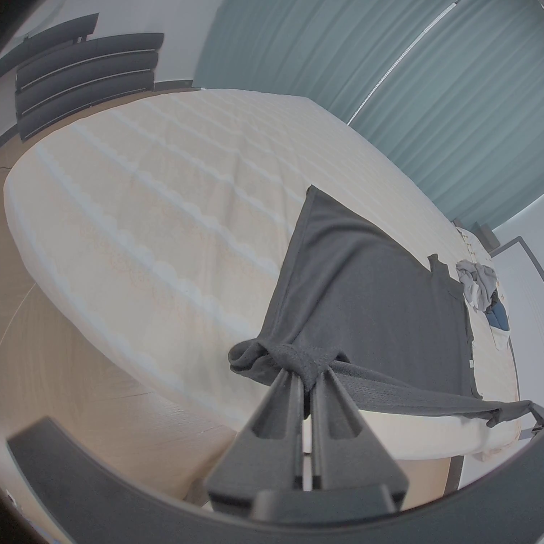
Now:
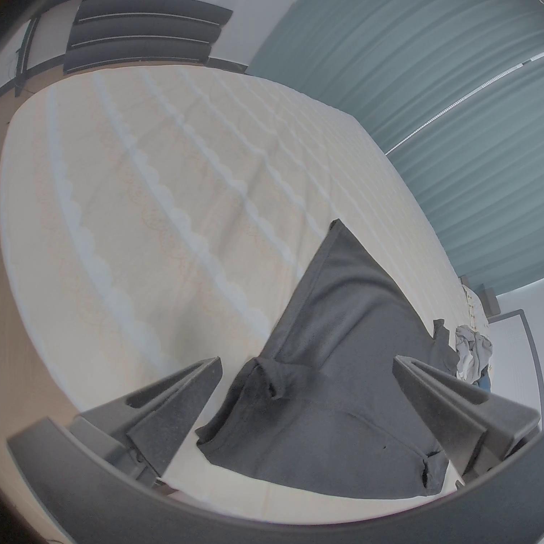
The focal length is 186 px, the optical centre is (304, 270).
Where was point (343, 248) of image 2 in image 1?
[321, 206]
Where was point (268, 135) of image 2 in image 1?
[236, 136]
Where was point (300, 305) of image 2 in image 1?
[297, 249]
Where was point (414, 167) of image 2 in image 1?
[379, 128]
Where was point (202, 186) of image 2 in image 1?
[199, 184]
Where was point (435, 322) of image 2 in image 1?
[429, 257]
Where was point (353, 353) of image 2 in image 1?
[351, 280]
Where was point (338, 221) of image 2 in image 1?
[312, 187]
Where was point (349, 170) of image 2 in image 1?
[313, 146]
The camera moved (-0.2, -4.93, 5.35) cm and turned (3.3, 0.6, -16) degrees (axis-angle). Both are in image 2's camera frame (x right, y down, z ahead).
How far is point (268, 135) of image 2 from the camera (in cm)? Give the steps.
Match in image 1: (236, 136)
Lens distortion: too large to triangulate
Estimated depth ≈ 26.9 cm
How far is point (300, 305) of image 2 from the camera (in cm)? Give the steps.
Match in image 1: (297, 249)
Lens distortion: small
With the camera's turn undone = (297, 249) rotated by (-3.3, -0.6, 16) degrees = (300, 258)
Shift in y = 258 - 305 = -47 px
Pixels from centre = 258 - 270 = -12 px
Depth = (focal length * move down - pixels from centre * move ahead) / shift = (186 * (-4.93) - (-12) * 5.35) / (-47) = (-916.98 - (-64.2)) / (-47) = -852.78 / (-47) = 18.1 cm
